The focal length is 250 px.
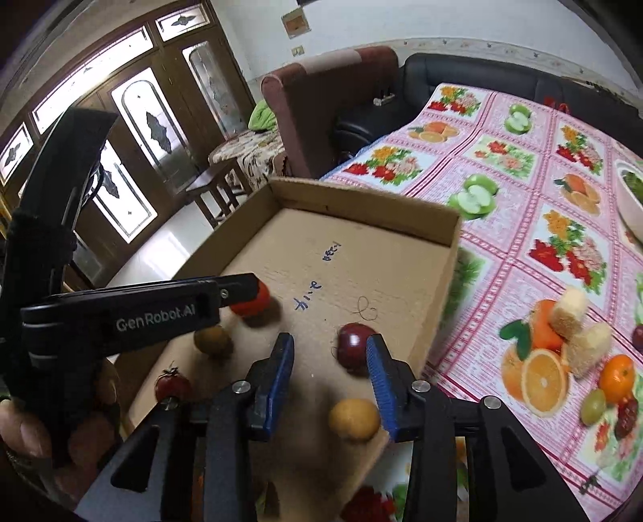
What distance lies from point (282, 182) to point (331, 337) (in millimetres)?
175

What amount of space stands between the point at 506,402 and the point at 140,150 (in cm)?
308.9

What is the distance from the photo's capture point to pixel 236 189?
2077mm

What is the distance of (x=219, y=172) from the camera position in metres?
1.477

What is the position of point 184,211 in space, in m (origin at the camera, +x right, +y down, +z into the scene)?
(-1.684, -0.759, 2.481)

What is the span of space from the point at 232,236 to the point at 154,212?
2.930 meters

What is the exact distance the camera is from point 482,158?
25.6 centimetres

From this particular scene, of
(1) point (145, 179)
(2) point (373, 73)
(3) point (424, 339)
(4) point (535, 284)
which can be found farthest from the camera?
(1) point (145, 179)

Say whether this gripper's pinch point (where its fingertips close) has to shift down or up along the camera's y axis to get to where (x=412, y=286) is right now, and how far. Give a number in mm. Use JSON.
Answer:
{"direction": "up", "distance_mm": 29}

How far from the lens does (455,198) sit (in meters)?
0.230

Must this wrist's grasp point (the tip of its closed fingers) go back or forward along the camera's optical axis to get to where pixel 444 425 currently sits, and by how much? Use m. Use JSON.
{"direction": "back", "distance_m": 0.073}

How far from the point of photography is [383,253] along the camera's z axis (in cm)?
20.3

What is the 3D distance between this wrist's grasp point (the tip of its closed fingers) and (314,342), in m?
0.041

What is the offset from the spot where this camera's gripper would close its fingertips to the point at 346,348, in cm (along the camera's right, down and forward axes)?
(0.9, 0.5, 0.9)

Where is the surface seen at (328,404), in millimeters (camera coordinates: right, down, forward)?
(0, 79, 139)

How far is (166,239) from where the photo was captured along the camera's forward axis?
2.212 meters

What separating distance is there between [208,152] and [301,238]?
3044 mm

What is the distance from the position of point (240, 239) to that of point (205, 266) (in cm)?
4.9

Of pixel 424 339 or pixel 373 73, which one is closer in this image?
pixel 424 339

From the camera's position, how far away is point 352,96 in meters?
1.138

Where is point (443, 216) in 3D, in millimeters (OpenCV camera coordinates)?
(91, -47, 175)

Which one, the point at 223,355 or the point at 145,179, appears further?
the point at 145,179

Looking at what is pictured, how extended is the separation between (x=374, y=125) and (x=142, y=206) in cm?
260.9

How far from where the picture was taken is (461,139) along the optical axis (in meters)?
0.294

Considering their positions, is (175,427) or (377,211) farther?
(377,211)

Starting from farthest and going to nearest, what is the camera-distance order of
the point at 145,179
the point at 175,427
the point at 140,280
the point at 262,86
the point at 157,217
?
1. the point at 157,217
2. the point at 145,179
3. the point at 140,280
4. the point at 262,86
5. the point at 175,427

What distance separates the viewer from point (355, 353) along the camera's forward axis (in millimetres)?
136
